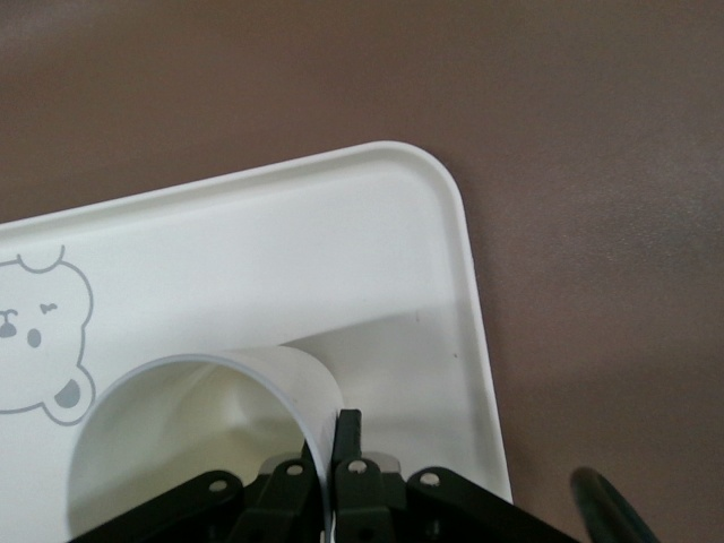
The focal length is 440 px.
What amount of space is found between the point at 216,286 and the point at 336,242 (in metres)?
0.061

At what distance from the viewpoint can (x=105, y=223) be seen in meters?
0.217

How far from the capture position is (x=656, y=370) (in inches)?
6.86

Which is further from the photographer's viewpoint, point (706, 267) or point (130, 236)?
point (130, 236)

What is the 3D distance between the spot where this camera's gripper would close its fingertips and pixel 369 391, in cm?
3.1

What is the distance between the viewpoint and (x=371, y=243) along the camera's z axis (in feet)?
0.632

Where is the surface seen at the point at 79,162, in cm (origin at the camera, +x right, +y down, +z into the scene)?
(-14.7, -5.7, 22.4)

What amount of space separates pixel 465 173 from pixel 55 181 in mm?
208

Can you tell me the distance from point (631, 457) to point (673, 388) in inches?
1.27

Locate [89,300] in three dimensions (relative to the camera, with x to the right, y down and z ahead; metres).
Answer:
(-0.138, 0.014, 0.218)

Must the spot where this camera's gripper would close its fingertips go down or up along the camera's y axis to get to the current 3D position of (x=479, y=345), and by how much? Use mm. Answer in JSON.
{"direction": "up", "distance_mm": 30}

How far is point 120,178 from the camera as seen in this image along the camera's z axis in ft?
0.719

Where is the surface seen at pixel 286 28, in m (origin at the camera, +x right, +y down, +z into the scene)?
(-0.037, -0.116, 0.207)

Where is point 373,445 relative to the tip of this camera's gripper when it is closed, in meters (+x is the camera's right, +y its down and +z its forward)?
(0.015, 0.015, 0.027)

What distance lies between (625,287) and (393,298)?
0.095 m

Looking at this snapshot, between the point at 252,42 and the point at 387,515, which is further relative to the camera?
the point at 252,42

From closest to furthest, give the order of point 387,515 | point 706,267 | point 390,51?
point 387,515 → point 706,267 → point 390,51

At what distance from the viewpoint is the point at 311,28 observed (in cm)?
20.4

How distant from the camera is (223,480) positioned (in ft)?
0.363

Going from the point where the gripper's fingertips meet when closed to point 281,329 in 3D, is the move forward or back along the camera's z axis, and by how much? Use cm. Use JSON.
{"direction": "forward", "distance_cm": 3.5}

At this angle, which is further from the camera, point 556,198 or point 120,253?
point 120,253

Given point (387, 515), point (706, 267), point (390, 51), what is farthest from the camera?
point (390, 51)

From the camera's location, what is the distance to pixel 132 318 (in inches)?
8.40

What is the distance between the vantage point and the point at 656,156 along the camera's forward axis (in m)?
0.177

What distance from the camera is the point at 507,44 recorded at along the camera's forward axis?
0.189 metres

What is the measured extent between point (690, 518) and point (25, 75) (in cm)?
37.3

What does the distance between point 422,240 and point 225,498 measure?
12.3 centimetres
